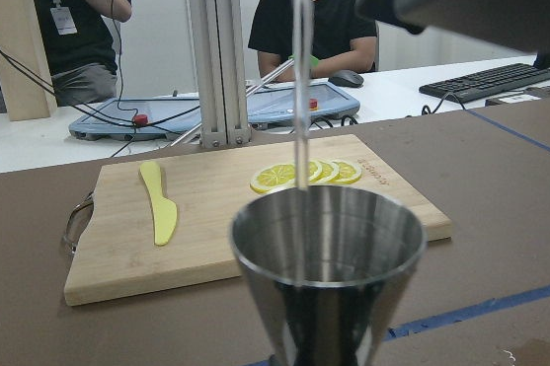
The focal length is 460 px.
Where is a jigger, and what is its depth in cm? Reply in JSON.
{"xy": [327, 264], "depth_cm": 14.2}
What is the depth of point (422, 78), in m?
1.37
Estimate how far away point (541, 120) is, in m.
0.70
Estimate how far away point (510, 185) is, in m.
0.51
